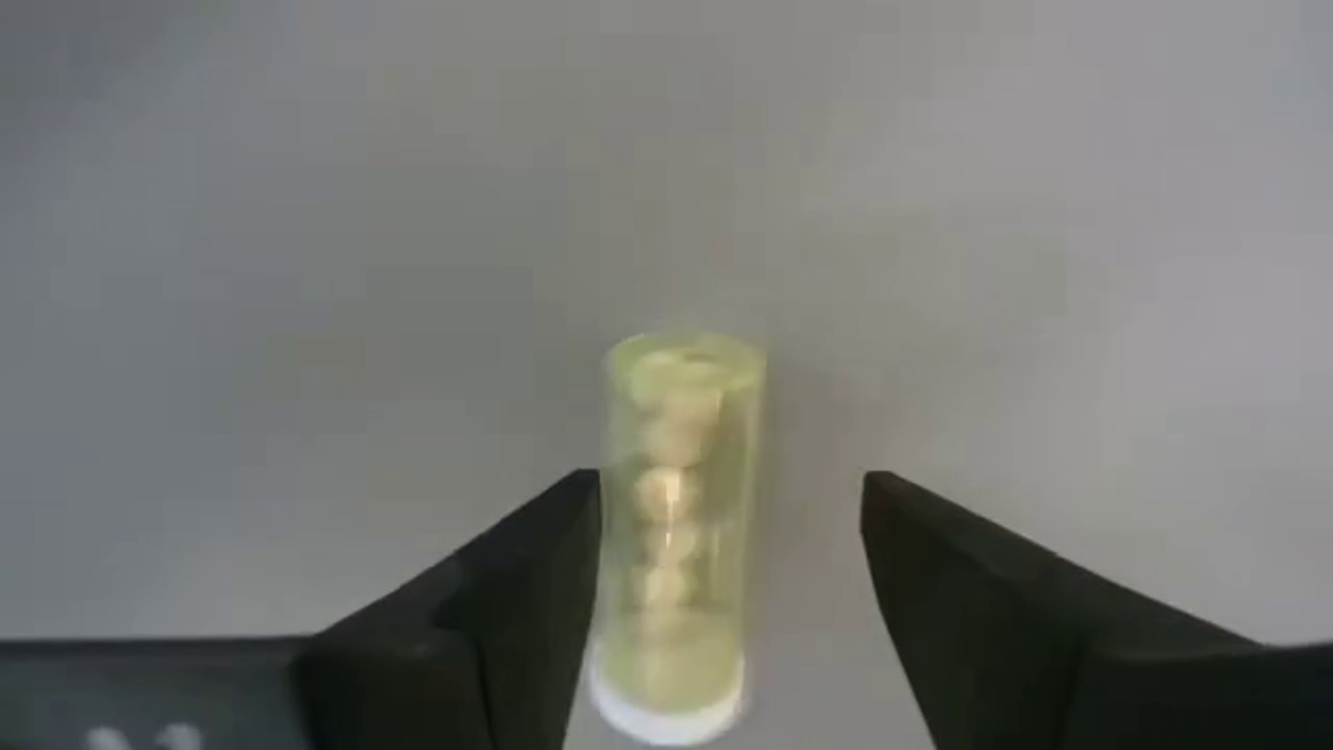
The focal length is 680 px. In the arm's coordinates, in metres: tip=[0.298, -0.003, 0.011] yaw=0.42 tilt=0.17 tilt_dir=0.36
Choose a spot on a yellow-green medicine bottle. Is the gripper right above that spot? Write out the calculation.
Yellow-green medicine bottle: pixel (677, 519)
Spot straight below the gripper: (721, 471)
Offset right in the picture ≈ -0.008 m
Offset up in the picture ≈ -0.008 m
Picture right, in the arm's axes = (cos(yaw), sin(yaw)) = (cos(0.42), sin(0.42)) = (0.913, 0.408)
Picture up, in the arm's axes = (-sin(yaw), cos(yaw)) = (-0.408, 0.913)
Move = offset right × picture right + offset up × picture up = -0.008 × (0.913, 0.408) + (-0.008) × (-0.408, 0.913) = (-0.004, -0.011) m
Target = tip + move = (0.298, -0.003) + (-0.004, -0.011) = (0.294, -0.014) m
Length of the move = √((-0.004)² + (-0.011)²) = 0.012 m
Lined up (within 0.02 m)? 0.012 < 0.02, so yes
